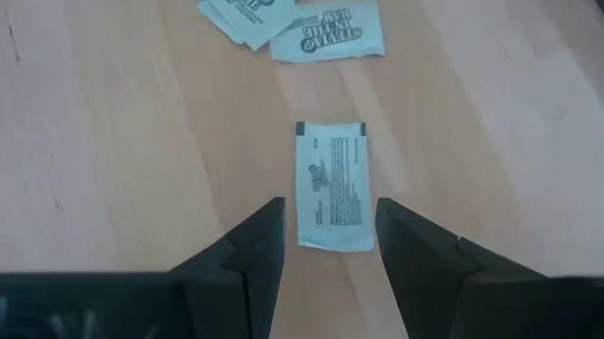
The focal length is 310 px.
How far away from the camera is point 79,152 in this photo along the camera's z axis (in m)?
0.145

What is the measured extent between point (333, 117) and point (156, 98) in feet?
0.293

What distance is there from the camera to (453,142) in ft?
0.508

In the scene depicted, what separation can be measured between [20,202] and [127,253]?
5.5 centimetres

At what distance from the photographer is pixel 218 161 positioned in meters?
0.147

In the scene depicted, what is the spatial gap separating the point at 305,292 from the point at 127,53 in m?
0.148

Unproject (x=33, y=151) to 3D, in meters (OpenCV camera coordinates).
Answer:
(-0.127, -0.009, 0.144)

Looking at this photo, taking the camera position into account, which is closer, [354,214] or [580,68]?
[354,214]

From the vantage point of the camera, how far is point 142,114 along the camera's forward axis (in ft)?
0.495

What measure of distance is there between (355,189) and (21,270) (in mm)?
152

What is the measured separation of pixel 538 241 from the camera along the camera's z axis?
0.146 m

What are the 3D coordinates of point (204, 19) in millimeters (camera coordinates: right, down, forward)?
(-52, -81, 164)

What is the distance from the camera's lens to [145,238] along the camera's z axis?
0.138m

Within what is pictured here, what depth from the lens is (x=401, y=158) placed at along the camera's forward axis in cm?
15.2

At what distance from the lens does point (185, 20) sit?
0.163 metres

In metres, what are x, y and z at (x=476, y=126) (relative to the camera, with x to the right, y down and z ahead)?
(0.090, -0.022, 0.157)

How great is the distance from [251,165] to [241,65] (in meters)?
0.054

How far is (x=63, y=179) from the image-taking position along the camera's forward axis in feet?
0.466

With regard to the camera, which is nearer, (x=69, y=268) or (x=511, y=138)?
(x=69, y=268)

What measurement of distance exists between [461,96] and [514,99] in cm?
2.9
